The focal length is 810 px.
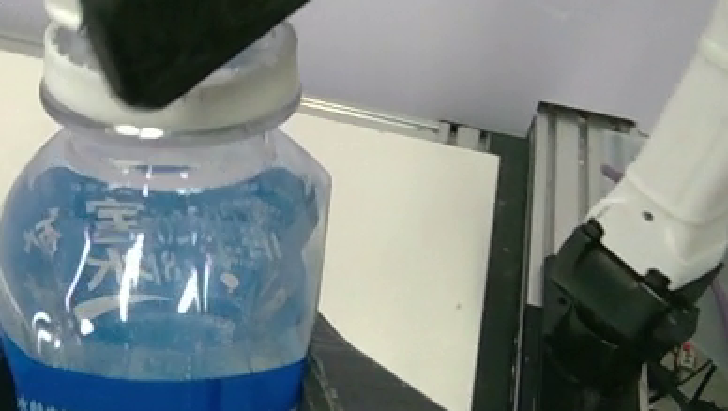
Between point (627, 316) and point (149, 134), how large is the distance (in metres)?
0.495

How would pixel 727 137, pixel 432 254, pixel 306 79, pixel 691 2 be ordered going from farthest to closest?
1. pixel 306 79
2. pixel 691 2
3. pixel 432 254
4. pixel 727 137

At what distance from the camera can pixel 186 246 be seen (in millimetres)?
94

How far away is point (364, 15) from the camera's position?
32.37 inches

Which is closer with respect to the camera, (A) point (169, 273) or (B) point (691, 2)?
(A) point (169, 273)

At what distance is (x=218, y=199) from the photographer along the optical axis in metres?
0.097

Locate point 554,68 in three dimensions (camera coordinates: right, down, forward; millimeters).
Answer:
(178, -133, 840)

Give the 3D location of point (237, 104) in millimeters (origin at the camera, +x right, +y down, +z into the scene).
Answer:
(-15, -12, 95)

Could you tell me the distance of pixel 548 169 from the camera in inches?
32.06

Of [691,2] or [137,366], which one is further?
[691,2]

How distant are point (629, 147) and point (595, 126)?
3.7cm

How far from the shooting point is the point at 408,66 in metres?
0.855

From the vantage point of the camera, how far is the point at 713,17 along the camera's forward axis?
45.0 centimetres

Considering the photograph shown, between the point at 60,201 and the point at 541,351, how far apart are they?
1.948 feet

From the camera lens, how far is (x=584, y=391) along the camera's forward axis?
0.632 meters

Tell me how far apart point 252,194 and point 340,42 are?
764mm

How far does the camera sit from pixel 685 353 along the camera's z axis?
0.680m

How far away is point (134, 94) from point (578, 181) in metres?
0.771

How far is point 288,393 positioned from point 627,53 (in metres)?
0.779

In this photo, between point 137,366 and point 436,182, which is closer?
point 137,366

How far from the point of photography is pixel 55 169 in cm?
9.8

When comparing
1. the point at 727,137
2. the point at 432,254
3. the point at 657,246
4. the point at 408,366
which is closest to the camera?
the point at 727,137

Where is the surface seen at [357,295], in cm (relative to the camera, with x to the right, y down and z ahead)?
(-0.8, 7.3, 67.2)
